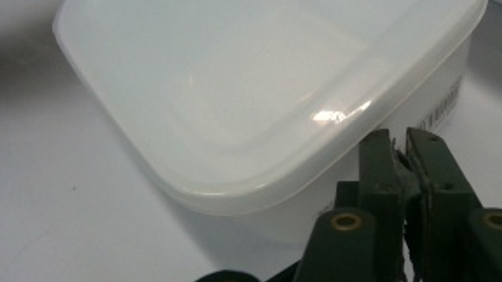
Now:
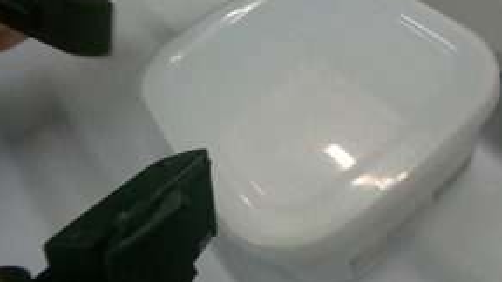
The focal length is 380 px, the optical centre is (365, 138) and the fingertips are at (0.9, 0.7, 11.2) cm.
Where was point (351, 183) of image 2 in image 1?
[309, 114]
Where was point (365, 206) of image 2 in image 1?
[326, 137]
